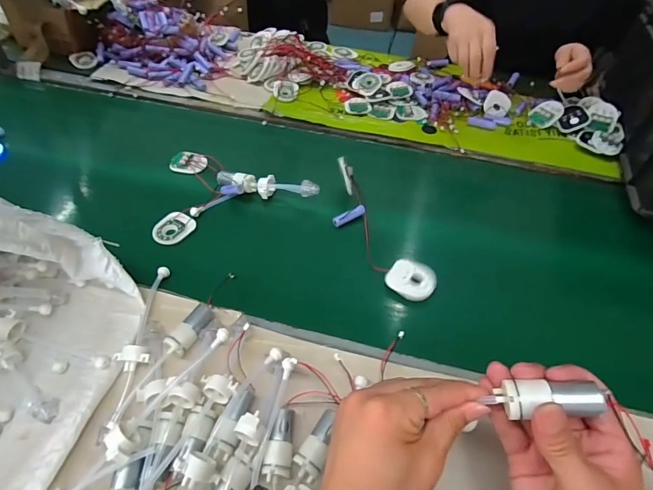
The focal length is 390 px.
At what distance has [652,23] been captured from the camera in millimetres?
749

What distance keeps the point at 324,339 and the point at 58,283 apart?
335 mm

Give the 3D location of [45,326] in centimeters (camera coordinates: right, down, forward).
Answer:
(-33.6, 9.7, 44.4)

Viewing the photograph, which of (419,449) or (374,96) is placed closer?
(419,449)

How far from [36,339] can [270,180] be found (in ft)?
1.203

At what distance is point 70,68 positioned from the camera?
31.85 inches

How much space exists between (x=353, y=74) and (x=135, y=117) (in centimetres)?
48.1

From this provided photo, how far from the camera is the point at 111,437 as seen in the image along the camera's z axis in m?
0.326

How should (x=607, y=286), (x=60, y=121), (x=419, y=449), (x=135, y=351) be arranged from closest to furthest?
(x=419, y=449), (x=135, y=351), (x=607, y=286), (x=60, y=121)

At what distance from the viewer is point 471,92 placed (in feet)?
2.625

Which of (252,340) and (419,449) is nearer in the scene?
(419,449)

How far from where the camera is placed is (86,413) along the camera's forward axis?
37.0 centimetres

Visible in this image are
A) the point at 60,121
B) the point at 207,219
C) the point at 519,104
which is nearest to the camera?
the point at 207,219

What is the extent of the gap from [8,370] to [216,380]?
22.4cm

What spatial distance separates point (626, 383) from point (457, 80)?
669mm

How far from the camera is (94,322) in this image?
1.460 ft

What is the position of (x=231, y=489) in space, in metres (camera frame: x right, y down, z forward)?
(-0.084, 0.213, 0.333)

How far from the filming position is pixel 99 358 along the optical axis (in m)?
0.392

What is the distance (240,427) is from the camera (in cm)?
34.9

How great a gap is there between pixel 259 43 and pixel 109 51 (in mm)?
333

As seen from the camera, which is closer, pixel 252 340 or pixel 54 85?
pixel 252 340

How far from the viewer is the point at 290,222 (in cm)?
63.1

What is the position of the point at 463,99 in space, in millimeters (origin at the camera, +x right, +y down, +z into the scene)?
(273, -294, 795)
